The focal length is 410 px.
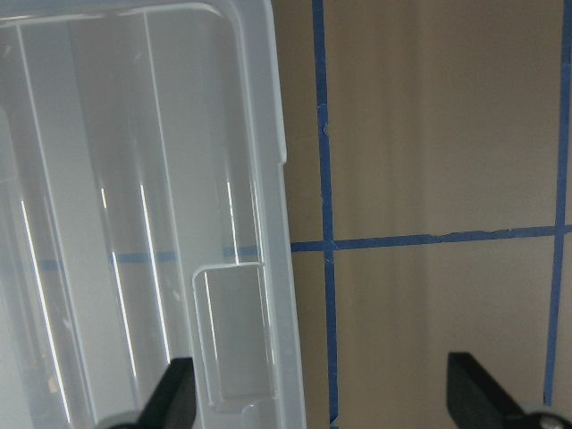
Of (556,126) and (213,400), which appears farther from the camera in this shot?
(213,400)

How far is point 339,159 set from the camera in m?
0.403

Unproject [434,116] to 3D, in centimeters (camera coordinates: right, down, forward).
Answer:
(13.9, -9.2, 40.0)

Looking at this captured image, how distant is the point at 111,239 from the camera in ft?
1.332

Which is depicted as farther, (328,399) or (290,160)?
(328,399)

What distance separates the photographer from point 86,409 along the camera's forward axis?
437 millimetres

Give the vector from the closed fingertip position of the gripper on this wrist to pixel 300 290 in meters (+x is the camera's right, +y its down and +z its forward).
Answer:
(-0.001, 0.022, 0.266)

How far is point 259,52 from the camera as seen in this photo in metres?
0.231

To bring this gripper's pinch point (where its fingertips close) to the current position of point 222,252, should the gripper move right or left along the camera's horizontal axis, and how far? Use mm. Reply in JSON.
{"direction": "left", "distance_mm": 80}

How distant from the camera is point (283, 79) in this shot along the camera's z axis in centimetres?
38.7

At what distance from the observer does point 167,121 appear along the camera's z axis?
389mm

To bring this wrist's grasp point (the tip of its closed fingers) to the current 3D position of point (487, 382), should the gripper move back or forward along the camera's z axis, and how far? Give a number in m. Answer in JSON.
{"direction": "back", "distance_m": 0.038}

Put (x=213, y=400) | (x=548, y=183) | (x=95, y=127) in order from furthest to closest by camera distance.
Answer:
(x=213, y=400), (x=548, y=183), (x=95, y=127)

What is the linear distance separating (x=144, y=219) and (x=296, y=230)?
0.491ft

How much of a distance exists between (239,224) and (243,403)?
19.8 centimetres

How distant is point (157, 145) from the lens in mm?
393

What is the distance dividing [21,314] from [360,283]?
344mm

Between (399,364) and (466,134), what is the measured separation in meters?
0.250

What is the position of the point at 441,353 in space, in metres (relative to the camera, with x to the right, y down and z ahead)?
(0.162, 0.153, 0.446)

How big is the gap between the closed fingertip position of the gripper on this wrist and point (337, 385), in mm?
318

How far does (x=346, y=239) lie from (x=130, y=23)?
0.286 meters

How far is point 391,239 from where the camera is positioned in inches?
16.57

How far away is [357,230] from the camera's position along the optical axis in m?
0.417

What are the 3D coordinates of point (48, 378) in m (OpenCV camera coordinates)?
(-0.252, 0.174, 0.427)

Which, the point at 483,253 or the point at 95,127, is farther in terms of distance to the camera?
the point at 483,253

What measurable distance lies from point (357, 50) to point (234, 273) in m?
0.247

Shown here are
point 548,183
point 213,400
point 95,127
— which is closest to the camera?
point 95,127
